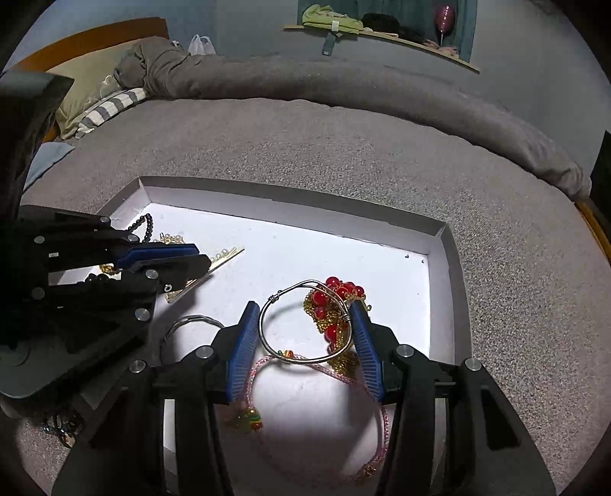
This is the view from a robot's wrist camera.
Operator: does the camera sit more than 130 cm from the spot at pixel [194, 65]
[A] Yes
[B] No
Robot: B
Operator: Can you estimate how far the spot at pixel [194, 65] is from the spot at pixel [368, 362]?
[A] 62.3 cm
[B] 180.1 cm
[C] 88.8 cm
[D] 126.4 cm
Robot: C
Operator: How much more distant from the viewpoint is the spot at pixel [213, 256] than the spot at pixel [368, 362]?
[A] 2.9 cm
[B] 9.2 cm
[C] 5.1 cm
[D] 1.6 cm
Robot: B
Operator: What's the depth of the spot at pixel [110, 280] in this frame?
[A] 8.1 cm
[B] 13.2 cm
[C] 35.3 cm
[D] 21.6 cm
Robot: A
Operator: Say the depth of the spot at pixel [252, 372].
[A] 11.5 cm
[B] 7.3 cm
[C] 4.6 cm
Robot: A
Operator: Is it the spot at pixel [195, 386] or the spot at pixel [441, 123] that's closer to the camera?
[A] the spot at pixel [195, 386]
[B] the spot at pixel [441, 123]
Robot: A
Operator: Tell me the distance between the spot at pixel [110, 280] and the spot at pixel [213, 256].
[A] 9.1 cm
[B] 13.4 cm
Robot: A
